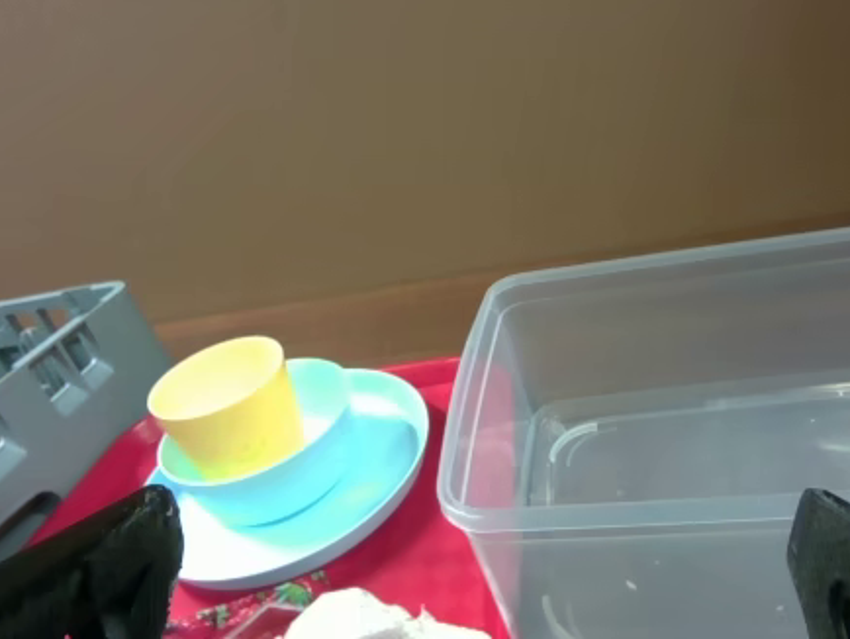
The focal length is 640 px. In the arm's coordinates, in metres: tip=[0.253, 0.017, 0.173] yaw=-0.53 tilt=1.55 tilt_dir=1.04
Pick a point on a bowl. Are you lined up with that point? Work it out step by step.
Bowl: at (249, 500)
Spot straight below the gripper: below the picture
Error right in the picture ≈ -0.164 m
Error up in the picture ≈ 0.190 m
Picture right, in the arm's axes = (cos(yaw), sin(yaw)) = (cos(-0.53), sin(-0.53)) = (0.863, -0.506)
Picture up, in the arm's axes = (-sin(yaw), cos(yaw)) = (0.506, 0.863)
Move = error right · picture right + error up · picture up = -0.164 · (0.863, -0.506) + 0.190 · (0.506, 0.863) = (-0.045, 0.247) m
Goal = tip + move = (0.253, 0.017) + (-0.045, 0.247) = (0.208, 0.264) m
Distance to move = √((-0.045)² + 0.247²) = 0.251 m
Lined up (within 0.02 m)? 0.251 ≥ 0.02, so no
